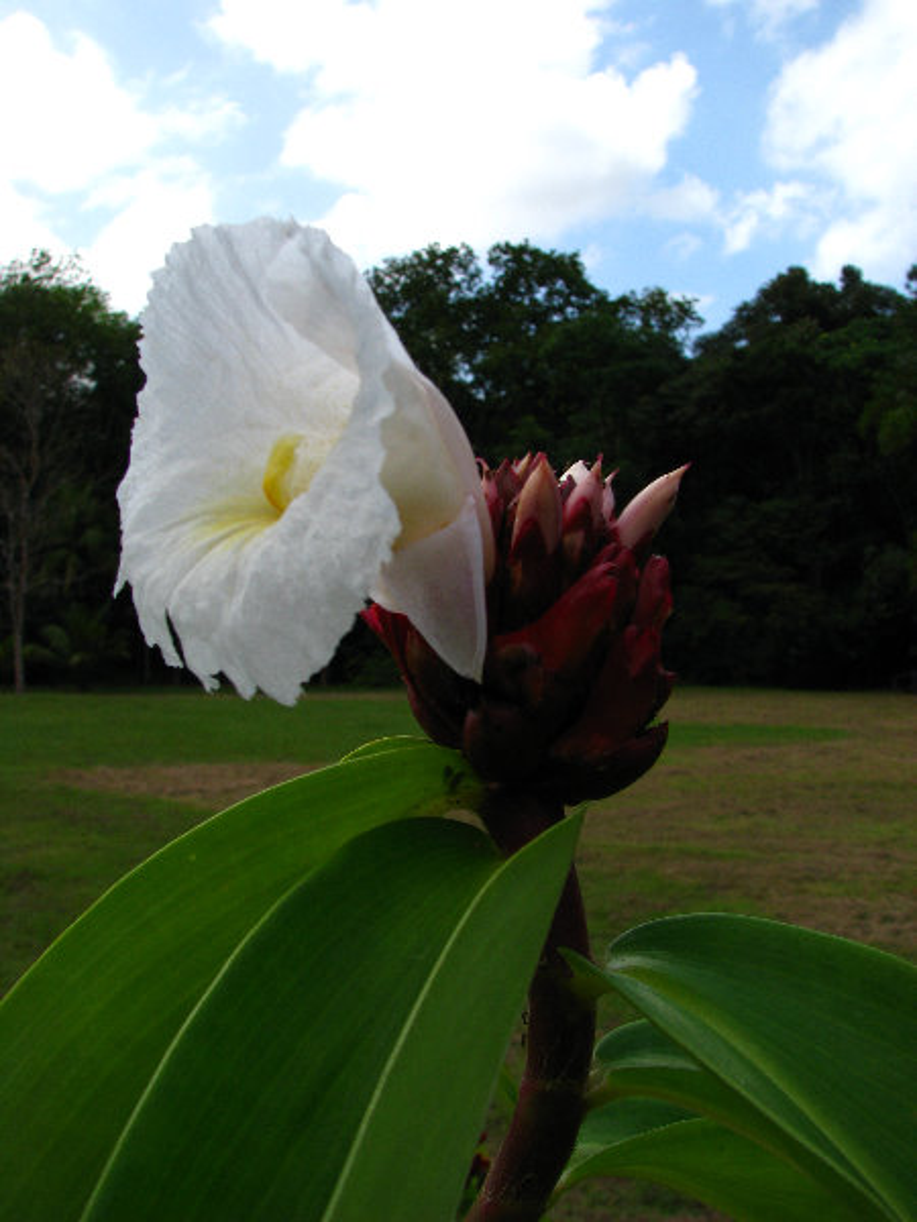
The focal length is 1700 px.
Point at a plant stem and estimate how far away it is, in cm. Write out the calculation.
Position in the image: (545, 1035)
Endpoints: (536, 1218), (545, 799)
Apparent size = sqrt((545 - 536)^2 + (1218 - 799)^2) = 419 px
Actual size: about 8.5 cm
Depth = focal length * actual size / apparent size = 1700 * 8.5 / 419 = 34.5 cm
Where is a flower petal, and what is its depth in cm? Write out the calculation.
Position in the image: (221, 440)
Endpoints: (265, 220), (294, 697)
Apparent size = sqrt((294 - 265)^2 + (697 - 220)^2) = 478 px
Actual size: about 9.3 cm
Depth = focal length * actual size / apparent size = 1700 * 9.3 / 478 = 33.1 cm
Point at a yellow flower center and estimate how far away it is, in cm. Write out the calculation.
Position in the image: (294, 467)
Endpoints: (267, 497), (333, 436)
Apparent size = sqrt((333 - 267)^2 + (497 - 436)^2) = 90 px
Actual size: about 1.7 cm
Depth = focal length * actual size / apparent size = 1700 * 1.7 / 90 = 32.1 cm
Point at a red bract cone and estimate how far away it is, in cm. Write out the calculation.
Position in the image: (557, 638)
Endpoints: (524, 785), (598, 463)
Apparent size = sqrt((598 - 524)^2 + (785 - 463)^2) = 330 px
Actual size: about 6.2 cm
Depth = focal length * actual size / apparent size = 1700 * 6.2 / 330 = 31.9 cm
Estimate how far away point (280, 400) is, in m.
0.340
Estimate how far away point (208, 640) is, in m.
0.314
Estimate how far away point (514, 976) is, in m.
0.285
